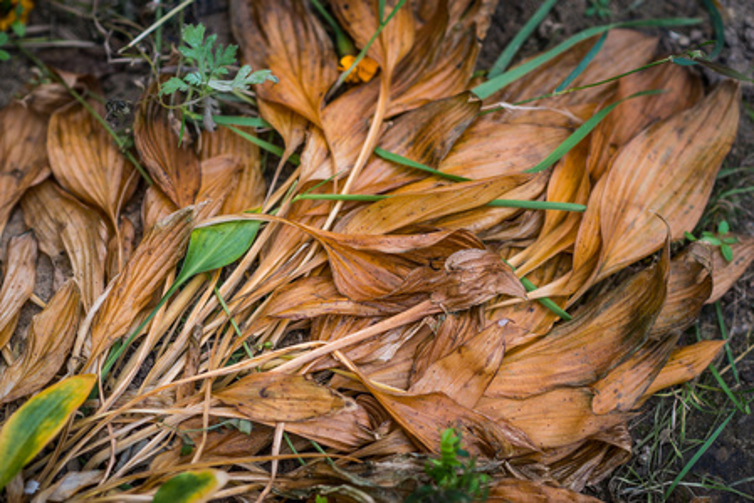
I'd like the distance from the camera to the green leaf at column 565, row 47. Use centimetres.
54.9
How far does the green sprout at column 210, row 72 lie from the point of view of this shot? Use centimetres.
47.7
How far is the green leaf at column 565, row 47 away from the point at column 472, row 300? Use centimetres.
19.8
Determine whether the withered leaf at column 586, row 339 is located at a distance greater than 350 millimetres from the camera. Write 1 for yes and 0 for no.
1
